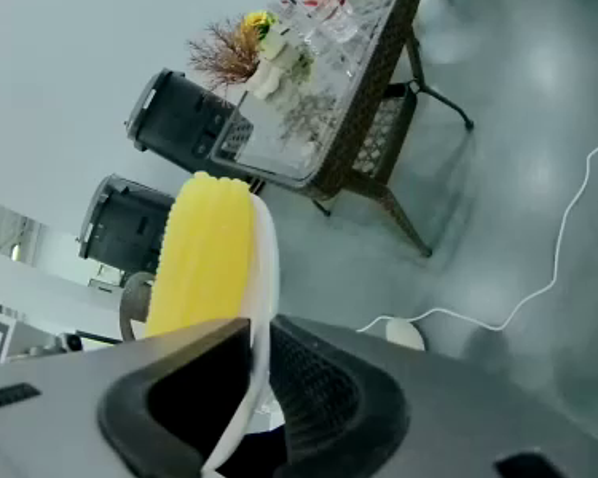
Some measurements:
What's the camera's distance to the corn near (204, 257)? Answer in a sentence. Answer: It's about 0.12 meters away.
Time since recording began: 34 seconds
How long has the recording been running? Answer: The recording has been running for 34 seconds.
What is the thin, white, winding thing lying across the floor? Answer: It looks like a cable or cord.
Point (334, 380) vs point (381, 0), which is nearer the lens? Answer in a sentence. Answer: The nearer one is point (334, 380).
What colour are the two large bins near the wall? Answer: Black or dark grey
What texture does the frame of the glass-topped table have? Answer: It has a woven, wicker-like texture.
